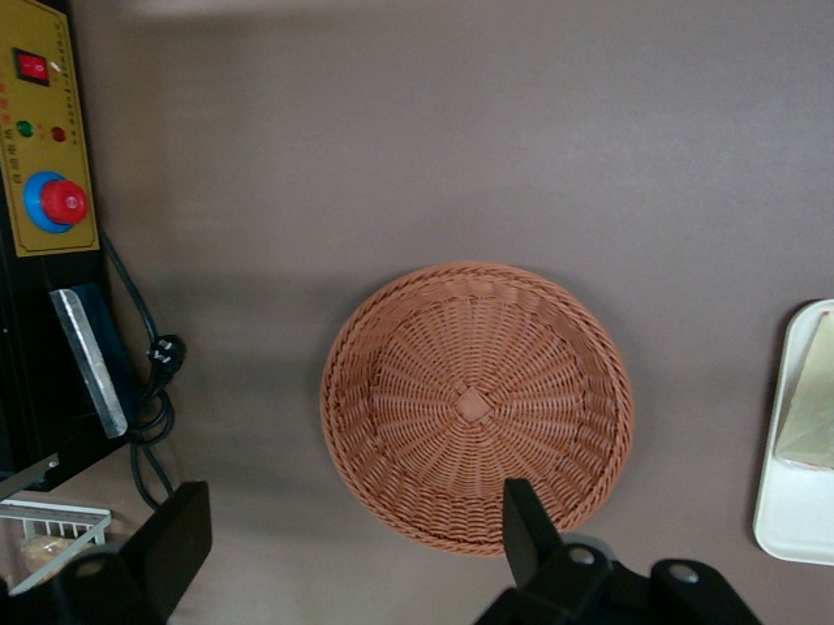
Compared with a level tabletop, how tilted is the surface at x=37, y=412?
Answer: 86°
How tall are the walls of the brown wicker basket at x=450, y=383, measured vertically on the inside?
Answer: 44 mm
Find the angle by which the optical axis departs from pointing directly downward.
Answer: 15°
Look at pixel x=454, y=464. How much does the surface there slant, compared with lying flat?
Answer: 1°
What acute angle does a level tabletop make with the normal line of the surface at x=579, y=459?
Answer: 40°
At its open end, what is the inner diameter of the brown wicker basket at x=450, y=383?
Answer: 274 mm
